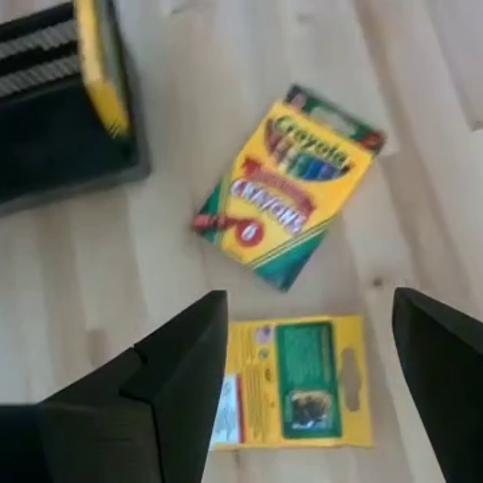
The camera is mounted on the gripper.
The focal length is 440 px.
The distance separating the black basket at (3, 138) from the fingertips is 30 cm.
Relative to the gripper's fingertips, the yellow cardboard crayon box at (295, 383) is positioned 0 cm to the left, 10 cm down and 11 cm forward.
